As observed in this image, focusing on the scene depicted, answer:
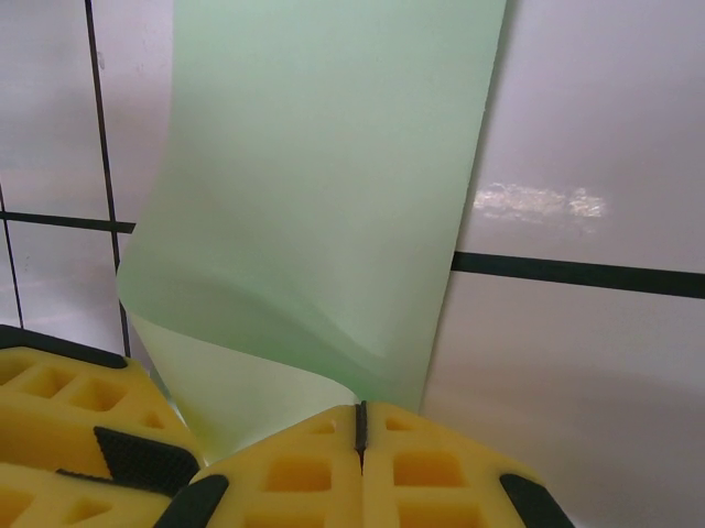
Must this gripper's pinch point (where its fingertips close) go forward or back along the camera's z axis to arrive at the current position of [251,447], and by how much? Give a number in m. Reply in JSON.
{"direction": "back", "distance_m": 0.021}

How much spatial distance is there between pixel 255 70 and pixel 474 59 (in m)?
0.056

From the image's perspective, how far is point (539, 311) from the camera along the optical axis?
0.264ft

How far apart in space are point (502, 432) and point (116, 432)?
0.258 ft

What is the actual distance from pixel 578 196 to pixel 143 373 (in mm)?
106

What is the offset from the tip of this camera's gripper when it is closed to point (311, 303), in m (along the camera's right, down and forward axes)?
(-0.012, -0.026, 0.017)

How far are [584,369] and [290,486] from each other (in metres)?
0.055

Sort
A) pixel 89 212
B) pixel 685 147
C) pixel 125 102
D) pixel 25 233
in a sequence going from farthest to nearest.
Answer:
pixel 25 233 > pixel 89 212 > pixel 125 102 > pixel 685 147

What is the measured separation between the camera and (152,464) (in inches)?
3.51

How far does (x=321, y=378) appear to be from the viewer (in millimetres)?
111

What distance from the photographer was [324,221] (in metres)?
0.104

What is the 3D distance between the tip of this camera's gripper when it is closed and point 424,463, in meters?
0.024

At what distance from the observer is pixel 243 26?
107 mm

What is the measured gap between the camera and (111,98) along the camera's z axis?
143mm

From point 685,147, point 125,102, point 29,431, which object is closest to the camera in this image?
point 685,147

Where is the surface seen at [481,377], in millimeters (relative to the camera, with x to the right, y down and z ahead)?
(27, 22, 89)

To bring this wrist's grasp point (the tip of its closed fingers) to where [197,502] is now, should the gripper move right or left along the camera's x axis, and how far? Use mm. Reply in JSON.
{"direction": "left", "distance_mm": 23}

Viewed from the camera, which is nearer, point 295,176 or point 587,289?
point 587,289

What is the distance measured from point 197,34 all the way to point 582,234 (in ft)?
0.354

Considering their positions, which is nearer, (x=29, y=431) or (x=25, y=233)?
(x=29, y=431)

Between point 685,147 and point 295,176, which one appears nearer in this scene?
point 685,147

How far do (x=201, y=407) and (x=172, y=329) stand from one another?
2.6cm

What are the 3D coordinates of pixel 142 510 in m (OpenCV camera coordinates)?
(-0.036, 0.042, 0.074)

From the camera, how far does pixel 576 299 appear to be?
7.6 cm

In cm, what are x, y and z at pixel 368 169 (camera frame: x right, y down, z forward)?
(0.4, -2.2, 9.5)

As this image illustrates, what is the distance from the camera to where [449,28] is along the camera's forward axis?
8.0 centimetres

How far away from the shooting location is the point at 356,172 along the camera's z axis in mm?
97
